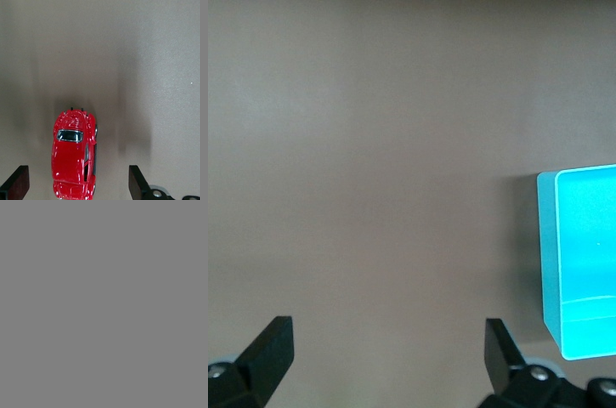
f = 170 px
the red beetle toy seen at x=74, y=155 distance from fingertips	3.0 centimeters
